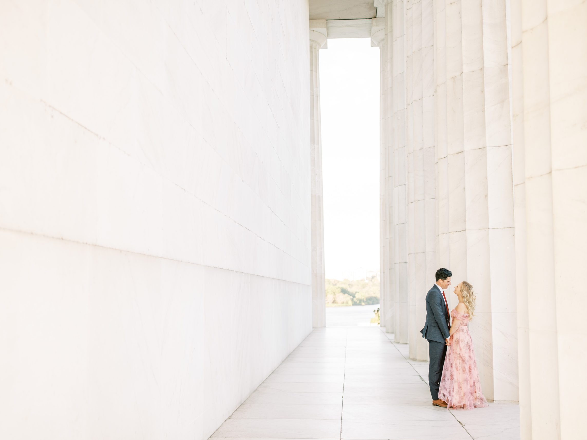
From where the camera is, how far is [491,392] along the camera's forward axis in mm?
10936

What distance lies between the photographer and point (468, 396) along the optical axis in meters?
10.0

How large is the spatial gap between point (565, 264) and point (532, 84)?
166 cm

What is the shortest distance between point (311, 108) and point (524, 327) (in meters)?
27.7

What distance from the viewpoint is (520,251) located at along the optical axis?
574cm

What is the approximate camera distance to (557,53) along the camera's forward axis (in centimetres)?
497

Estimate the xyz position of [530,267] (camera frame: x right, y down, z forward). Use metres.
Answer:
(2.11, 0.43, 5.29)

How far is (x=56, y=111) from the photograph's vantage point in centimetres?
391

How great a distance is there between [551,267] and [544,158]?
0.94m

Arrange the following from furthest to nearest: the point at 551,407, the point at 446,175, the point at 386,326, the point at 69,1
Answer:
the point at 386,326, the point at 446,175, the point at 551,407, the point at 69,1

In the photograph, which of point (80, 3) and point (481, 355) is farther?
point (481, 355)

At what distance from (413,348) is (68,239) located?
14.7 metres

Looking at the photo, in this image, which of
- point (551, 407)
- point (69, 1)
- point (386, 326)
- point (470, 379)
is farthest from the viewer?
point (386, 326)

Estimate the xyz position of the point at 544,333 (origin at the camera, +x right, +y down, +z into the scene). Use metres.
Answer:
(2.15, 0.97, 5.08)

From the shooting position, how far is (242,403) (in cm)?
1007

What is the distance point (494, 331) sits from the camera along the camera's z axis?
437 inches

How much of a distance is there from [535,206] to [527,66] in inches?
50.6

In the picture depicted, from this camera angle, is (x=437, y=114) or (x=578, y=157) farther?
(x=437, y=114)

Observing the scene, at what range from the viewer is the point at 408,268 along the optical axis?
18608 millimetres

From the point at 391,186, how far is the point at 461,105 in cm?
1537

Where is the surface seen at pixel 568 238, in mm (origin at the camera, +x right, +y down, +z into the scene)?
(2228, 151, 4794)

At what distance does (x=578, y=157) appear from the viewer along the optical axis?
15.5 ft

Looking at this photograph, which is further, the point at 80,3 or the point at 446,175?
the point at 446,175
